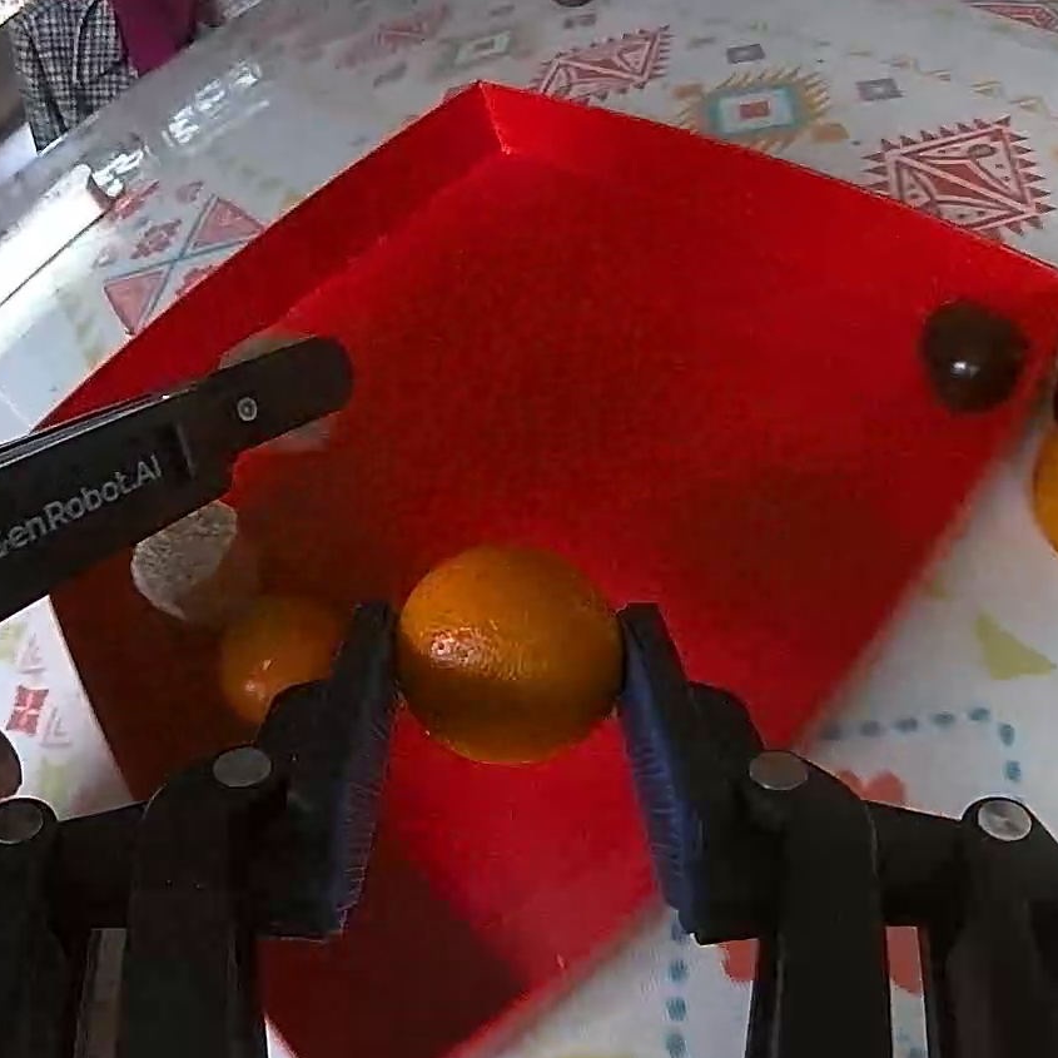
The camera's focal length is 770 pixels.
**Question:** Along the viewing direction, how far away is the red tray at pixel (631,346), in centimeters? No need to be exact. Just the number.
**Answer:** 22

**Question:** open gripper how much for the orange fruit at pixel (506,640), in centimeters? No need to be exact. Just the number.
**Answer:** 3

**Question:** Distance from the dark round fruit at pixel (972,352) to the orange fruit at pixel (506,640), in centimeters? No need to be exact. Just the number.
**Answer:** 13

